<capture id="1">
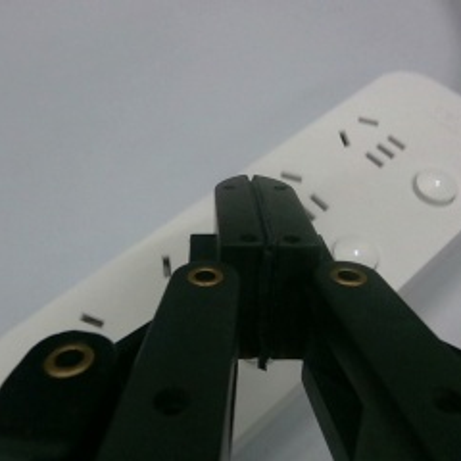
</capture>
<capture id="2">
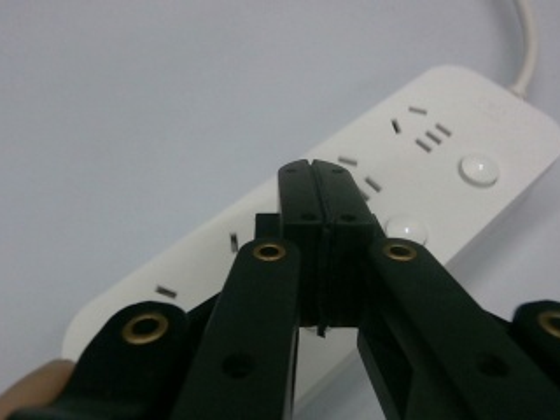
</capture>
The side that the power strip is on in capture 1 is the right.
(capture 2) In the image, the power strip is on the right.
